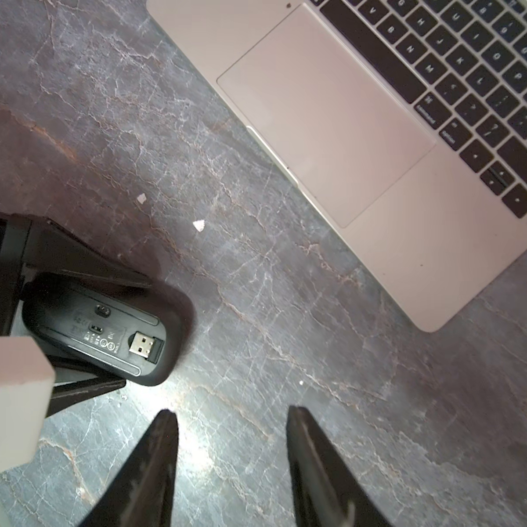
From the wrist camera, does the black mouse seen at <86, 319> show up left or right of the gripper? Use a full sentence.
The black mouse seen at <86, 319> is positioned to the gripper's left.
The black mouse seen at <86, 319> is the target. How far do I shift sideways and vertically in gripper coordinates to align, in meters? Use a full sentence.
The sideways and vertical offset from the gripper's axis to the black mouse seen at <86, 319> is 0.094 m left and 0.031 m down.
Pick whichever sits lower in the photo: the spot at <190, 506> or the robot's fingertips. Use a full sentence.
The spot at <190, 506> is lower in the photo.
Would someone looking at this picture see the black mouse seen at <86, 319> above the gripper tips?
Yes.
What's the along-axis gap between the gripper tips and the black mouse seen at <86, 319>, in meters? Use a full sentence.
Along the tool axis, the black mouse seen at <86, 319> sits beyond the tool tip by 0.092 m.
